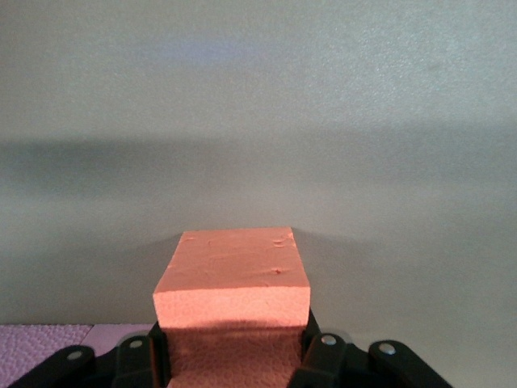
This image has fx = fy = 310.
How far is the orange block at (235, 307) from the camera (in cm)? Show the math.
Real size ≈ 5.8 cm
Opposite edges: (155, 307), (308, 307)
Size in pixels = 308 - 155 = 153 px
Distance = focal length * real size / size in pixels = 310 * 5.8 / 153 = 11.8 cm
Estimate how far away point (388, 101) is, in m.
0.158
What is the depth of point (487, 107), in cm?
15.9
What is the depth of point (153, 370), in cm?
9.2
